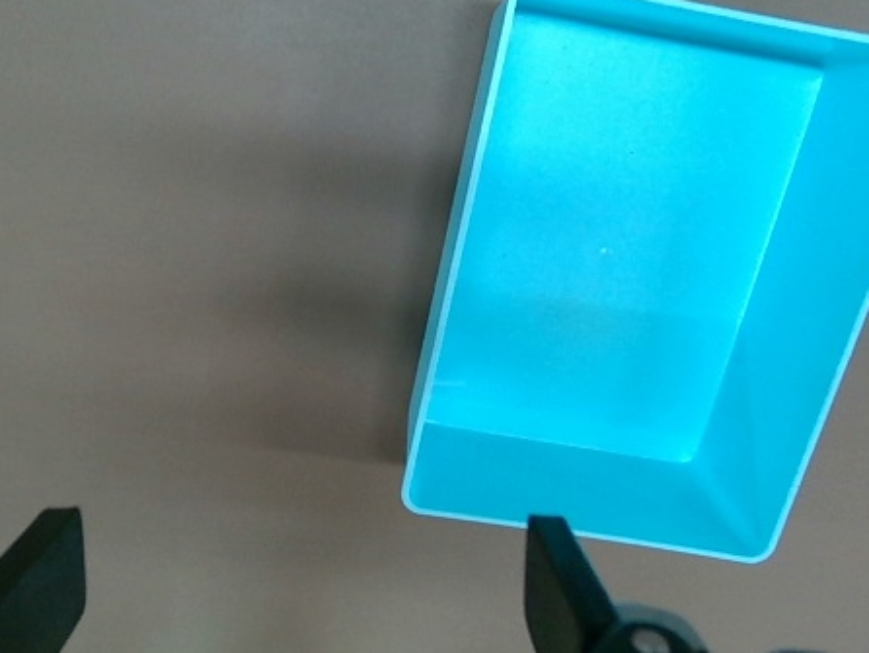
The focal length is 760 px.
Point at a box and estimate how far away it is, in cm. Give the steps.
Location: (846, 295)
Opposite edges: (449, 235), (864, 318)
Size in pixels = √((864 − 449)² + (318 − 235)²) = 423 px
Real size ≈ 24.5 cm
Distance = focal length × real size / size in pixels = 760 × 24.5 / 423 = 44.0 cm
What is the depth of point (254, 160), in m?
0.505
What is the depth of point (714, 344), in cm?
54.4
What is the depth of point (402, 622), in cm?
61.0
